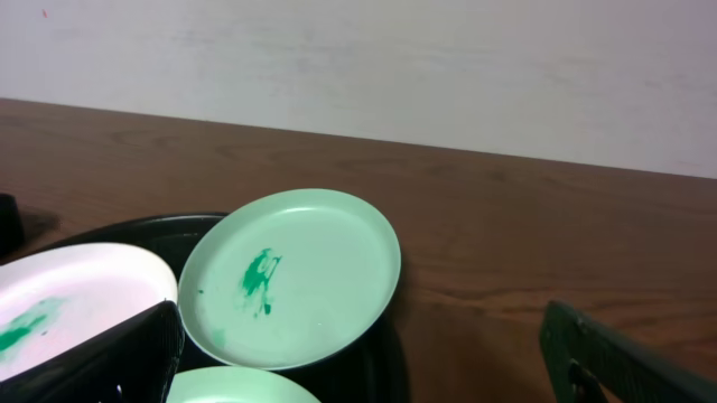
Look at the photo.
Please say whether the white plate at (75, 289) lies to the right of the robot's hand. (yes/no) -> no
How far from the camera would you say the white plate at (75, 289) is, in inches? Number only. -> 12.3
